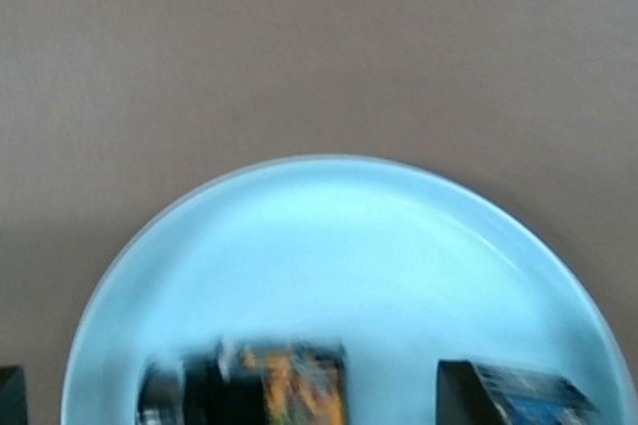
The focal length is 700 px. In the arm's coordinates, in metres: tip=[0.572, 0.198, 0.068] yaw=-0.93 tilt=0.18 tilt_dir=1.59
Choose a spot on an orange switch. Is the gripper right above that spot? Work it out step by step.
Orange switch: pixel (258, 409)
Going straight down, the gripper lands at: (281, 300)
Error right in the image ≈ -0.005 m
Error up in the image ≈ -0.030 m
Image right, in the arm's axes = (cos(yaw), sin(yaw)) = (cos(-0.93), sin(-0.93)) = (0.598, -0.802)
Image up, in the arm's axes = (-sin(yaw), cos(yaw)) = (0.802, 0.598)
Move = error right × image right + error up × image up = -0.005 × (0.598, -0.802) + (-0.030) × (0.802, 0.598) = (-0.027, -0.014) m
New position = tip + move = (0.572, 0.198) + (-0.027, -0.014) = (0.545, 0.184) m
Length of the move = √((-0.027)² + (-0.014)²) = 0.030 m
Lined up (within 0.02 m)? 0.030 ≥ 0.02, so no
